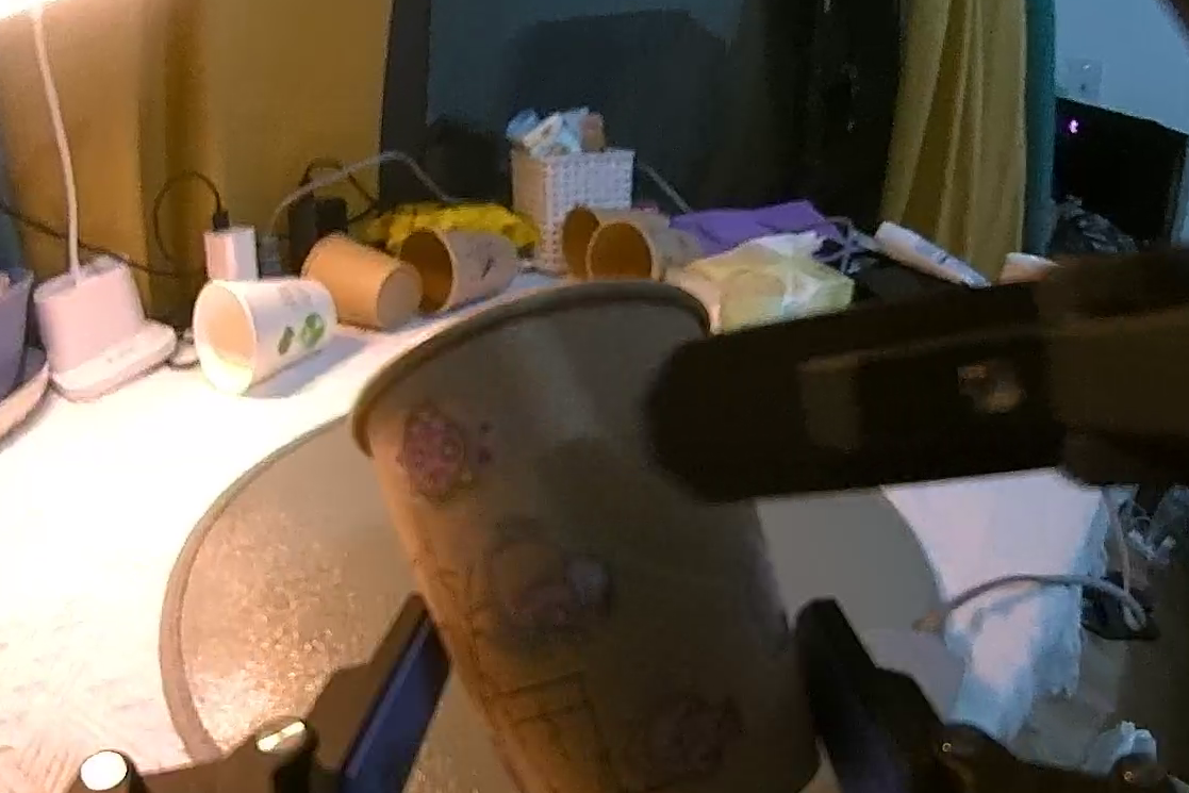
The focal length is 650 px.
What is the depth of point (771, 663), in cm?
9.5
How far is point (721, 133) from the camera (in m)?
1.135
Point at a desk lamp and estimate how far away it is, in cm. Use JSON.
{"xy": [98, 336], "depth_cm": 37.3}
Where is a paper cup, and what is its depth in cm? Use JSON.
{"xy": [607, 611], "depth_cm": 8.7}
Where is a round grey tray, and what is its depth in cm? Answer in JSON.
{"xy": [293, 577], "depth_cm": 22.6}
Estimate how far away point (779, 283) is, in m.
0.453
